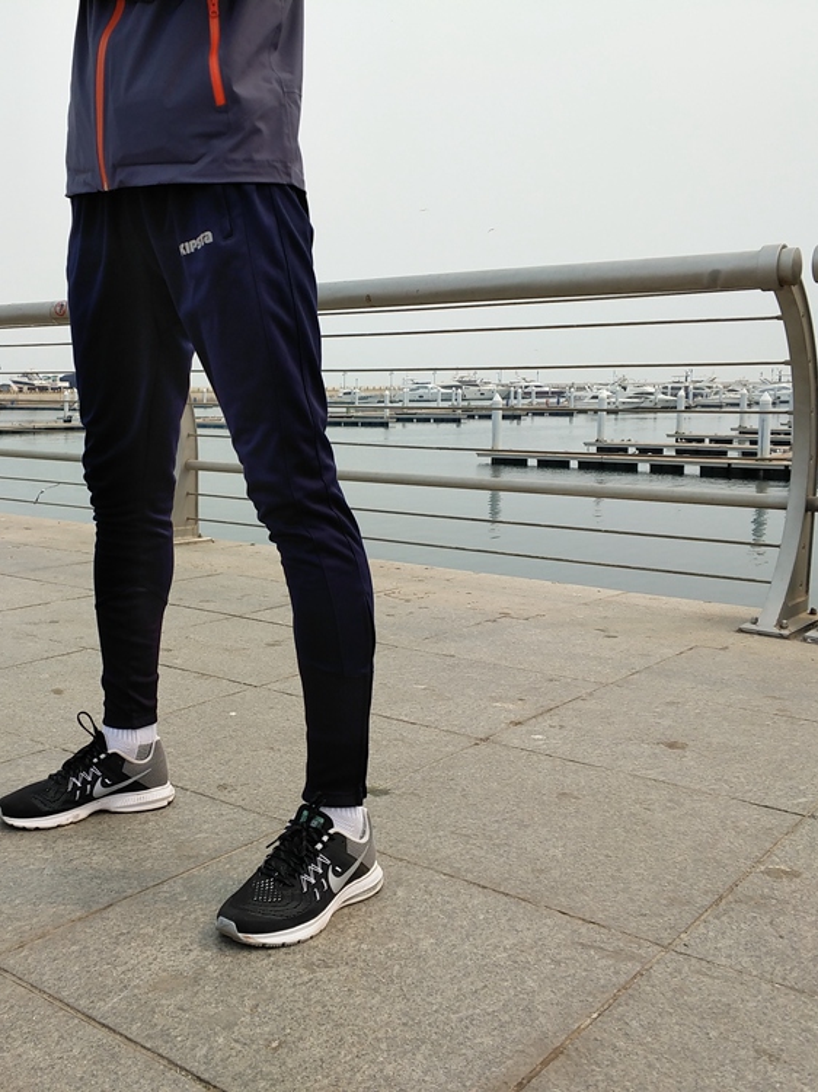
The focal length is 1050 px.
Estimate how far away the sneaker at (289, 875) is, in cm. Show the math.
Opposite edges: (366, 817), (264, 947)
Real size parallel to the image plane ≈ 23.0 cm
Apparent size = √((366 − 264)² + (947 − 817)²) = 165 px
Distance from the camera = focal length × real size / apparent size = 1050 × 23.0 / 165 = 146.4 cm
